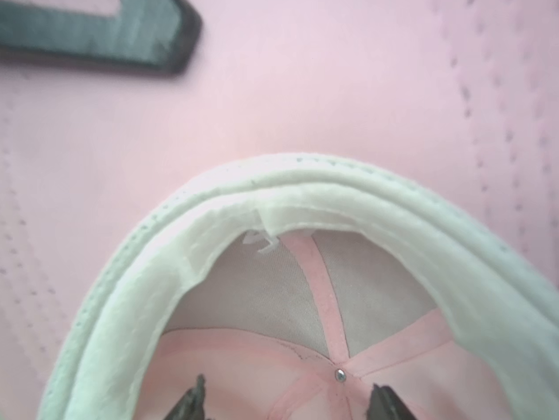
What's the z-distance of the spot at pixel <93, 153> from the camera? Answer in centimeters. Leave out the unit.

7.3

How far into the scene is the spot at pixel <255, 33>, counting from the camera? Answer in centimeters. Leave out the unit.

6.3

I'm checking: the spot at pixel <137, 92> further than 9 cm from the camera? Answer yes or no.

no

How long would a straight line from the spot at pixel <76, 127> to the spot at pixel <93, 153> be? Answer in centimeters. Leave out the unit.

0.6

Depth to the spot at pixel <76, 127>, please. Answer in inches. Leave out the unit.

2.8

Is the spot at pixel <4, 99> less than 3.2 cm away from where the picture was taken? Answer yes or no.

no

